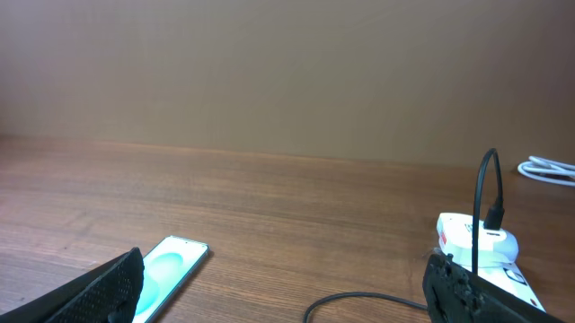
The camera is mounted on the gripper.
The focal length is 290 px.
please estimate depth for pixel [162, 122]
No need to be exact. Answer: 28 in, roughly.
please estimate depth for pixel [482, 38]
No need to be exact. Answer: 20 in, roughly.
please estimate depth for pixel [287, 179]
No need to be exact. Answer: 22 in, roughly.
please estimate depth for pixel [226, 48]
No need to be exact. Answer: 23 in, roughly.
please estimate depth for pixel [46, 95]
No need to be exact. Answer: 29 in, roughly.
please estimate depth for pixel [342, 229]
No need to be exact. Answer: 16 in, roughly.
